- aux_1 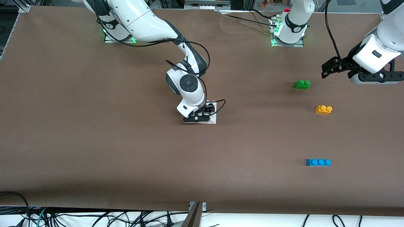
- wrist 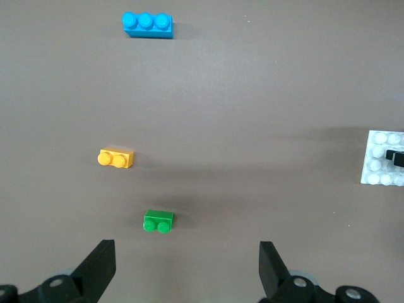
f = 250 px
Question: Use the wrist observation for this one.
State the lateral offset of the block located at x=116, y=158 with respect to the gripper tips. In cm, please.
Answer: left by 17 centimeters

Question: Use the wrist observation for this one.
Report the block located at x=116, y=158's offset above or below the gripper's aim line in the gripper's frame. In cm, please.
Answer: up by 2 centimeters

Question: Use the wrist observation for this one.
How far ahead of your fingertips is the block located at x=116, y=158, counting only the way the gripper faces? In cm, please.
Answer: about 35 centimeters

